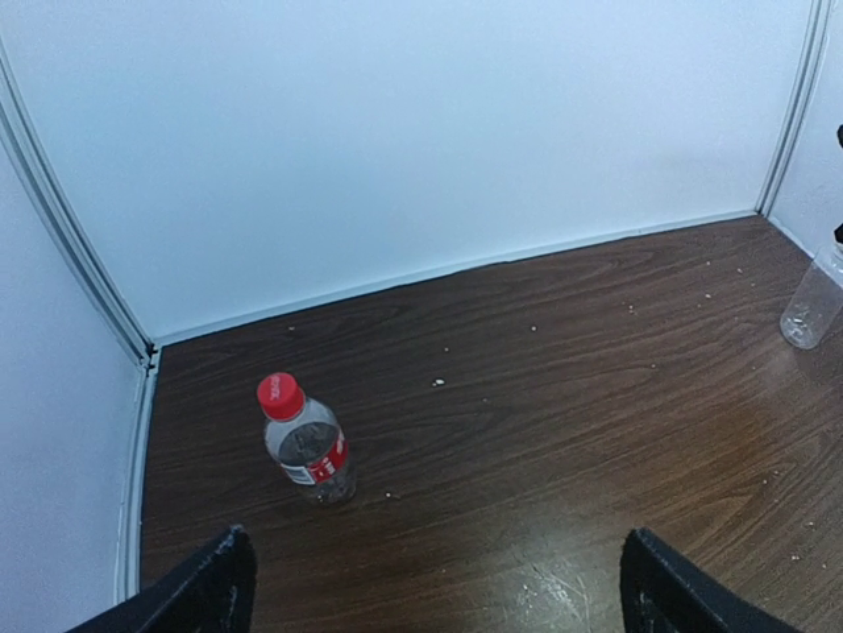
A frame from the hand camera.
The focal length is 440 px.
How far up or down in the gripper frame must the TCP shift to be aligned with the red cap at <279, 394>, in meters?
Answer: Down by 0.074 meters
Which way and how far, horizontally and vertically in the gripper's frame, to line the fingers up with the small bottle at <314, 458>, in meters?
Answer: Left by 0.094 meters; down by 0.137 meters
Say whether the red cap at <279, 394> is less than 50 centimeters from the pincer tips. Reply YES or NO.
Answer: YES
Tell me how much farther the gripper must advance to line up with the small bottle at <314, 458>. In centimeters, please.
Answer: About 19.1 centimeters
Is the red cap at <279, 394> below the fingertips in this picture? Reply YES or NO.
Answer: NO
